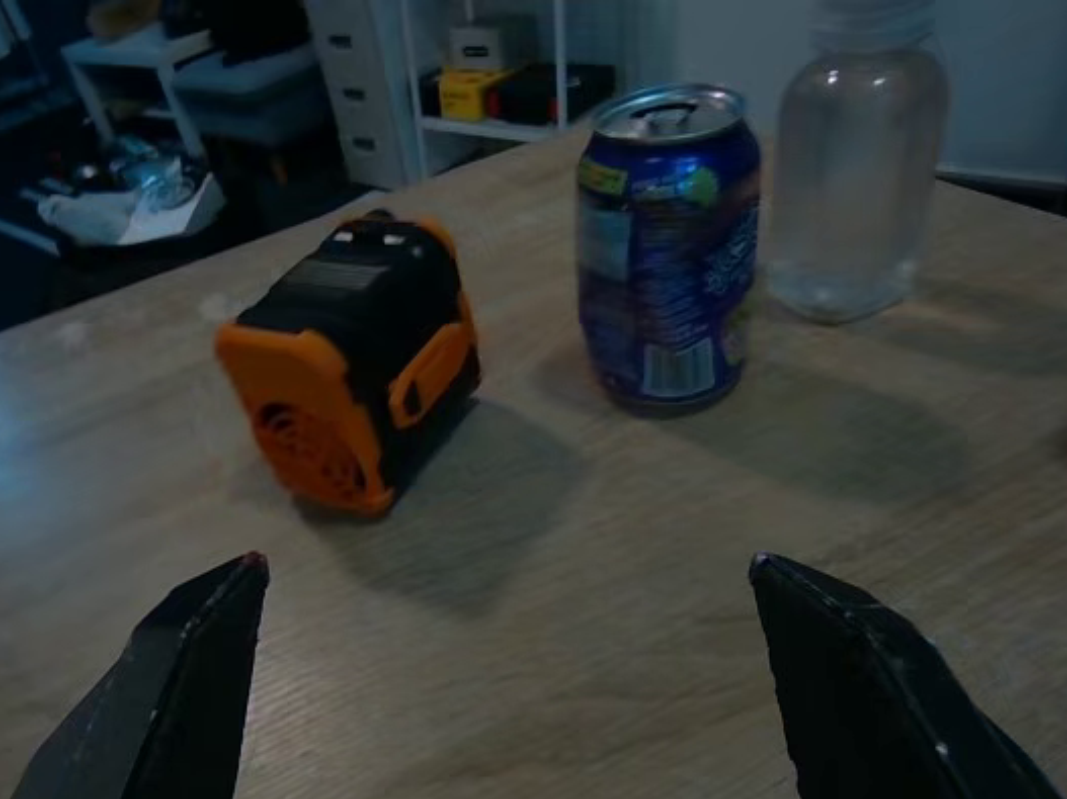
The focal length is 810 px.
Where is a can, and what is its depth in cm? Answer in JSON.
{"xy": [671, 247], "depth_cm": 25.1}
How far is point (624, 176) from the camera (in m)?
0.24
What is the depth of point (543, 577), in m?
0.24
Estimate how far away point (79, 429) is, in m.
0.35
